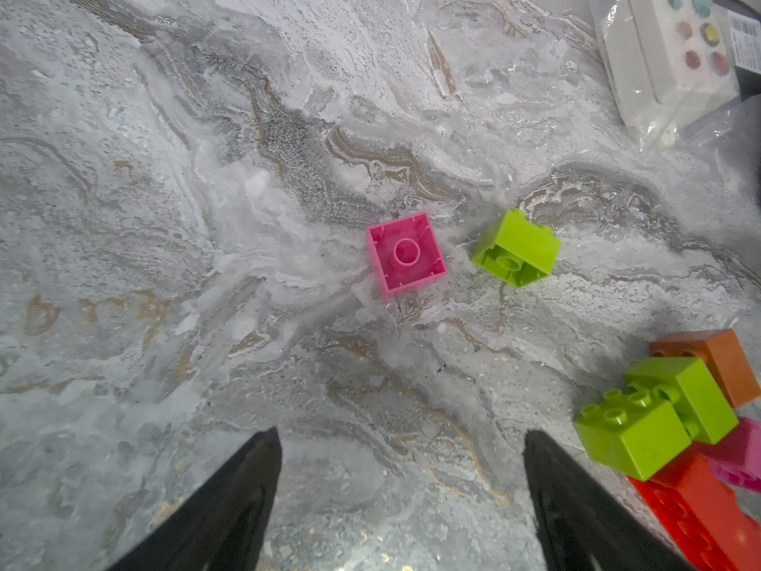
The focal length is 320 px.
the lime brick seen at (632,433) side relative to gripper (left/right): right
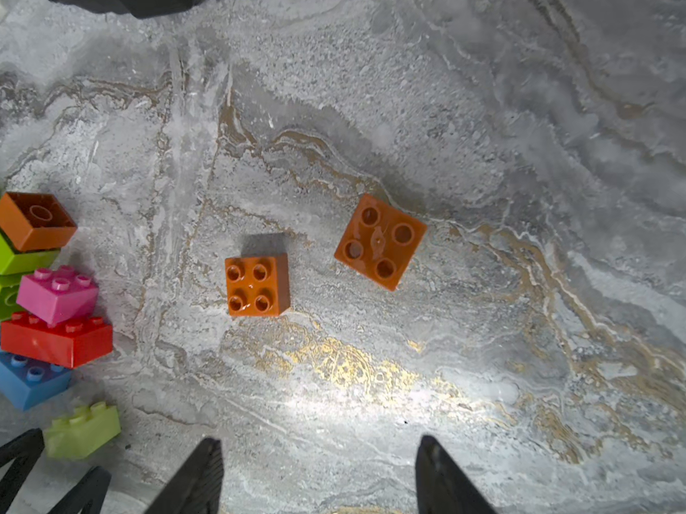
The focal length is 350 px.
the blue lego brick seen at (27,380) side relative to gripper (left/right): left
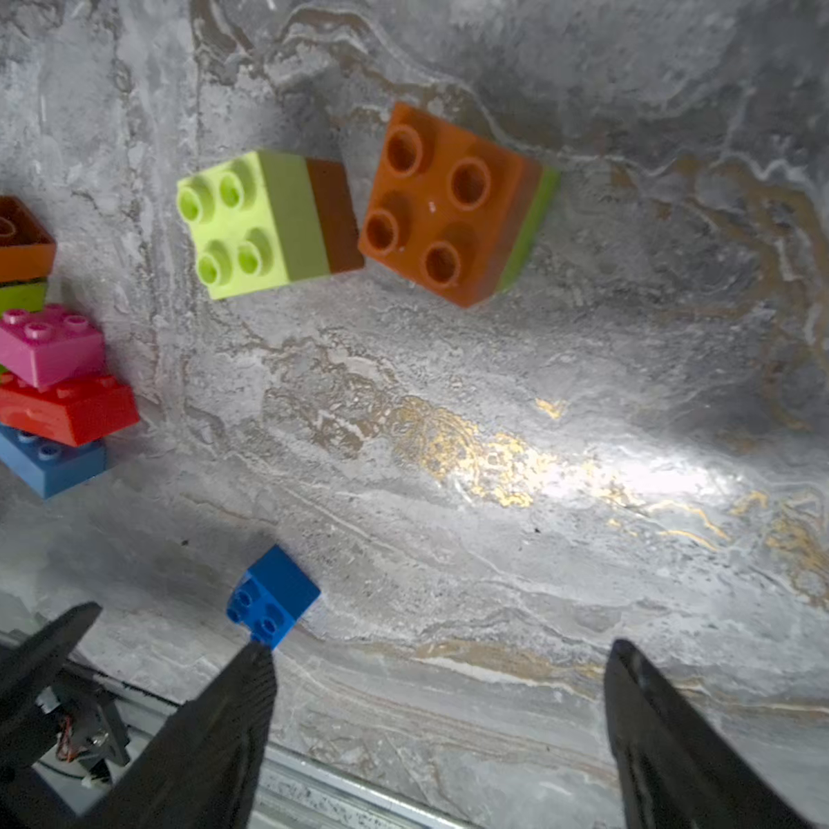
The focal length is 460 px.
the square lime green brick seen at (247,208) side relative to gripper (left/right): left
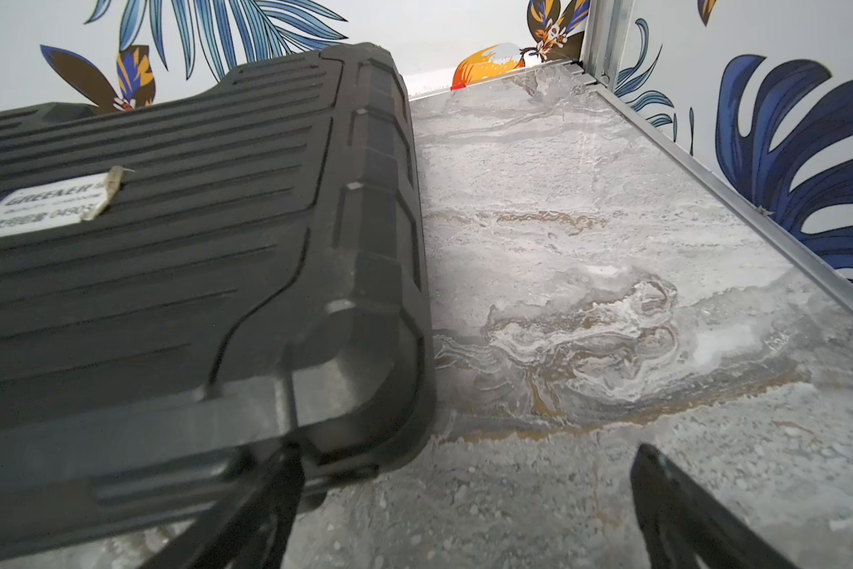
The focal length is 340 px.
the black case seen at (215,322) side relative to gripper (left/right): left
